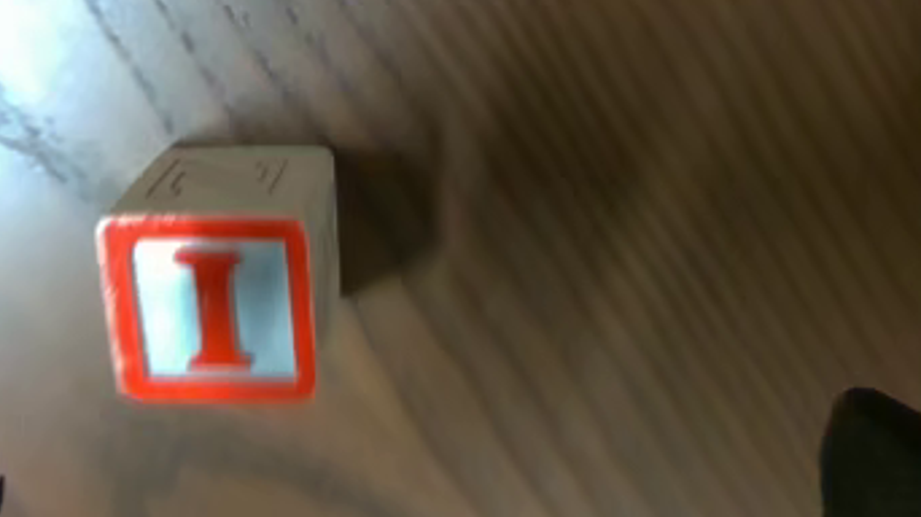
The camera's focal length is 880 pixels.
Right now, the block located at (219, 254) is 0.039 m from the gripper tips.
